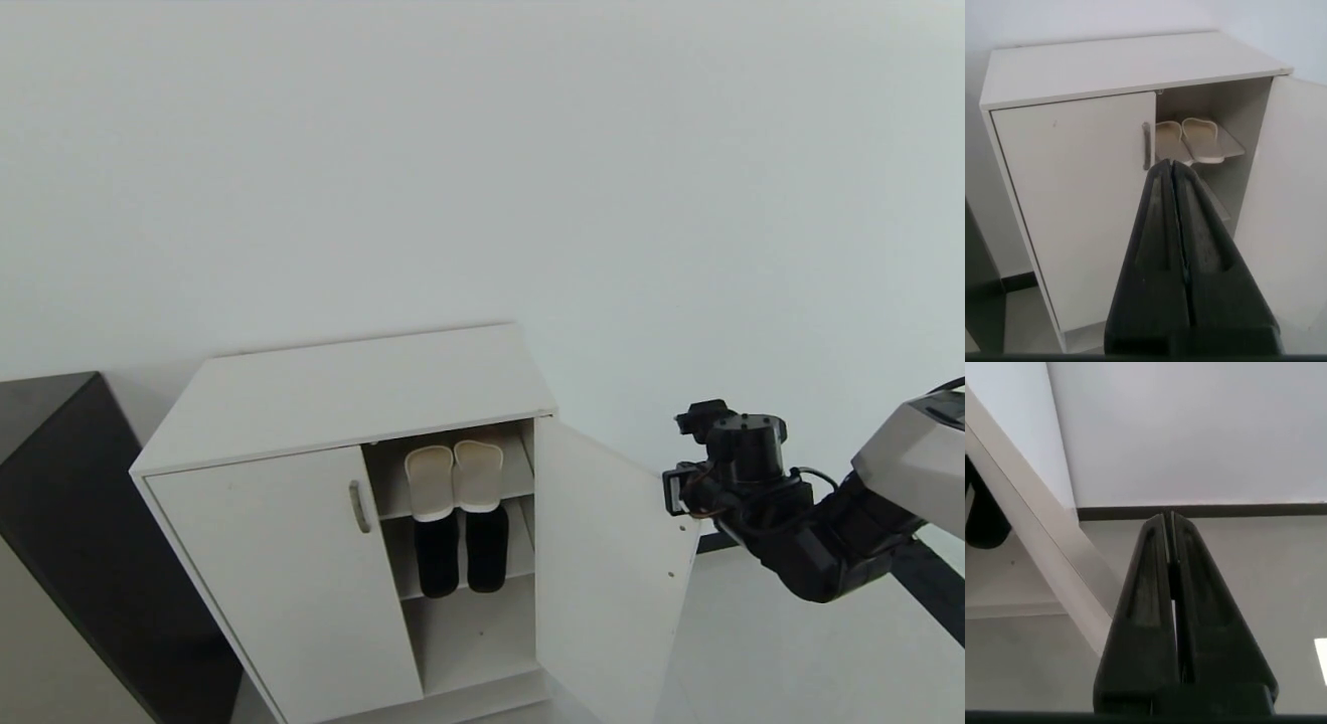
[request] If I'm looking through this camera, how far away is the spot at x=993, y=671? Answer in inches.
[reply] 31.8 inches.
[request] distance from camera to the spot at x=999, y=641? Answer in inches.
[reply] 32.0 inches.
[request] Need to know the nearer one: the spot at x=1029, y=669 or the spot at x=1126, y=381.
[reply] The spot at x=1126, y=381.
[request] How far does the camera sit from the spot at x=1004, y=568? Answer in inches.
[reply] 30.2 inches.
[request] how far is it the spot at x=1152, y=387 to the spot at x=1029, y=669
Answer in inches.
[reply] 27.8 inches.
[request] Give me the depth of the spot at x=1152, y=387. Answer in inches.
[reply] 19.8 inches.
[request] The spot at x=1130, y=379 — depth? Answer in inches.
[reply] 19.3 inches.
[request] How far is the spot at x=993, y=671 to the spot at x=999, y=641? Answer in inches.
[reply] 3.0 inches.
